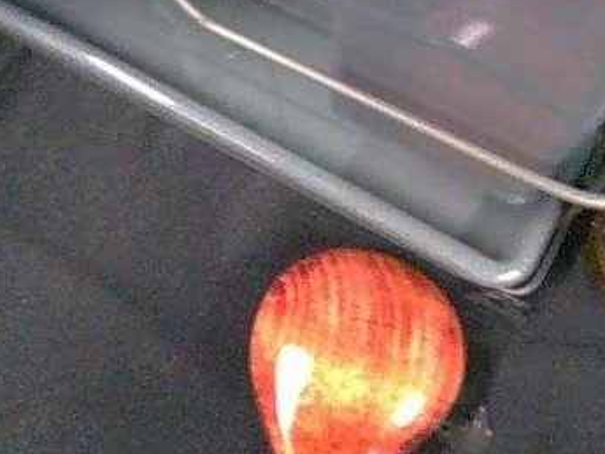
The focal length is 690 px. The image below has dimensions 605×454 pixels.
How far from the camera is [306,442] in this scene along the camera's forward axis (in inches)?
7.38

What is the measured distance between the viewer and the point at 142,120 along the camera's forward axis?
23.6 cm

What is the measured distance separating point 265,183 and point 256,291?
0.04m

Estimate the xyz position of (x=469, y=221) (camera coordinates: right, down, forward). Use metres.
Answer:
(0.050, -0.001, 0.210)

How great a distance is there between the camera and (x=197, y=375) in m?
0.22

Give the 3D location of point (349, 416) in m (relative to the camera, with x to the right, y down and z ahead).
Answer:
(0.013, 0.051, 0.187)

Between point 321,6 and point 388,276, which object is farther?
point 321,6

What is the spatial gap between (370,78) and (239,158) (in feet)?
0.24

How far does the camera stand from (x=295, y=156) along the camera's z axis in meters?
0.21

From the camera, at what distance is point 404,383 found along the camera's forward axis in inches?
7.41

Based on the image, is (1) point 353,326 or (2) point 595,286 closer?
(1) point 353,326

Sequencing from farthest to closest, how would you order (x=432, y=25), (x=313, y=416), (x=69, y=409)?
(x=69, y=409), (x=313, y=416), (x=432, y=25)

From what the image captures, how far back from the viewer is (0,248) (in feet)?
0.75

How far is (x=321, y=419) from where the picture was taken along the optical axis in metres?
0.19

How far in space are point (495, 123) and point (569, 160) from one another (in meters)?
0.02

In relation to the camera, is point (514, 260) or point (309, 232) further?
point (309, 232)

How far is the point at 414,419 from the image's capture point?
188mm

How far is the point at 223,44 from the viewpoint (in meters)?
0.23

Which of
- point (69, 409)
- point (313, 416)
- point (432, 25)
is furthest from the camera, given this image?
point (69, 409)

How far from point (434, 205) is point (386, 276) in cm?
2.7

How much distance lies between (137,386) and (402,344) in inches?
3.36

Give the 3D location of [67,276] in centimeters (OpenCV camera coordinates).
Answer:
(-7.8, 1.6, 22.5)

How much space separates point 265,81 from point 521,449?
0.458 ft
